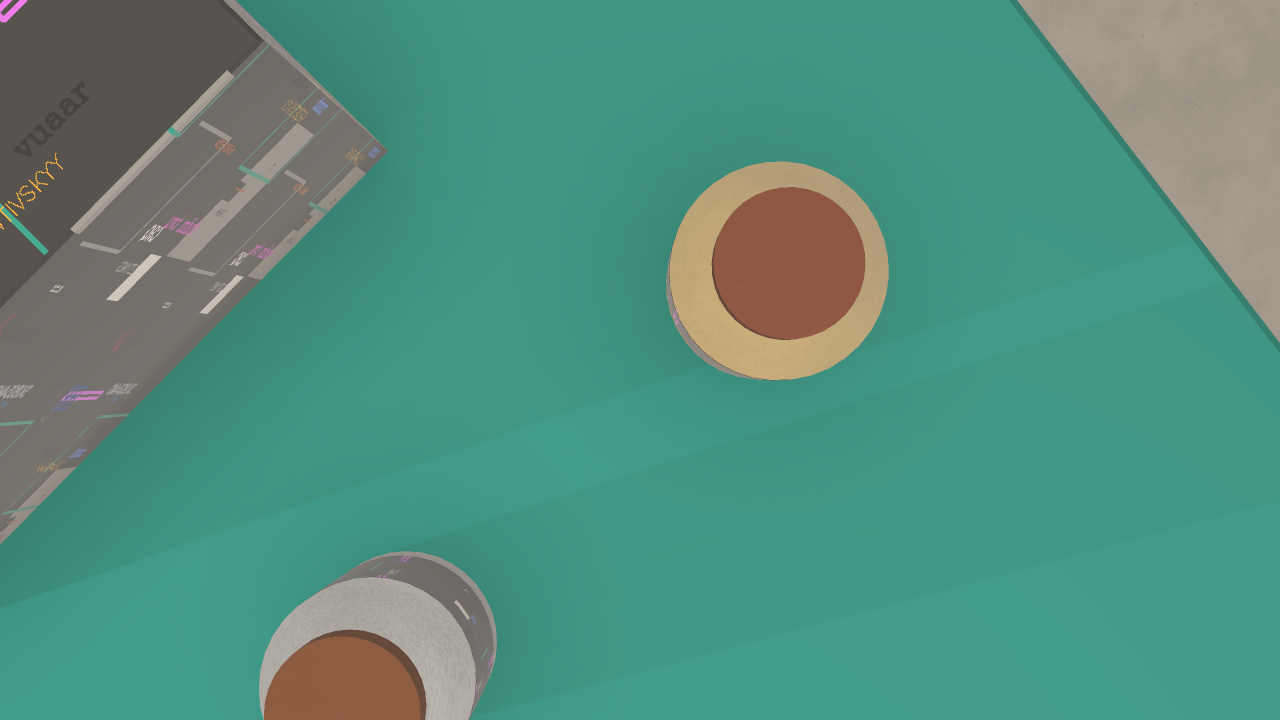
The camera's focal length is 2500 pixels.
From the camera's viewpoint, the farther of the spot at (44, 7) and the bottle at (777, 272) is the bottle at (777, 272).
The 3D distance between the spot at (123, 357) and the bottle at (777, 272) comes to 14.7 centimetres.
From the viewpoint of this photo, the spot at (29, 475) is 56.2 centimetres away.
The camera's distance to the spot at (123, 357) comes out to 53.9 centimetres.
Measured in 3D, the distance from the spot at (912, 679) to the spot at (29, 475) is 21.5 centimetres.
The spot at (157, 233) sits 46.3 centimetres from the camera.
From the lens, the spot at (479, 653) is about 54.7 centimetres away.
